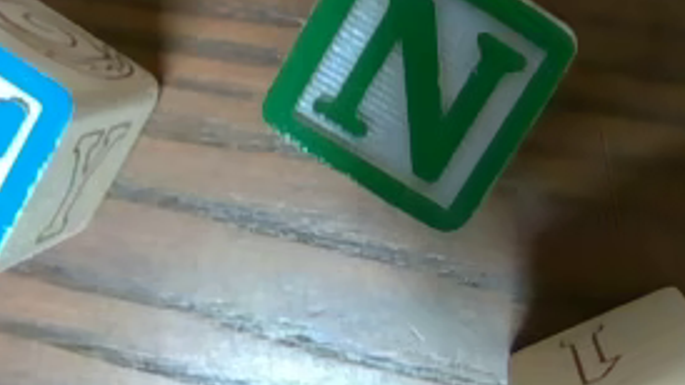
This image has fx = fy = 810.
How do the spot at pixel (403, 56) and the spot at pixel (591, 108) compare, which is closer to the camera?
the spot at pixel (403, 56)
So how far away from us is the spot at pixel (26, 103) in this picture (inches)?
4.2 inches
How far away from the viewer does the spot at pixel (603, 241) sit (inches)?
5.0 inches
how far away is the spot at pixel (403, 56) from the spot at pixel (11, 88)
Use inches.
1.9 inches
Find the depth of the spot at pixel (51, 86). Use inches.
4.2 inches
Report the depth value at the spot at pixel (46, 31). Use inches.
4.8 inches
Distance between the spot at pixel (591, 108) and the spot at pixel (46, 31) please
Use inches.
3.2 inches
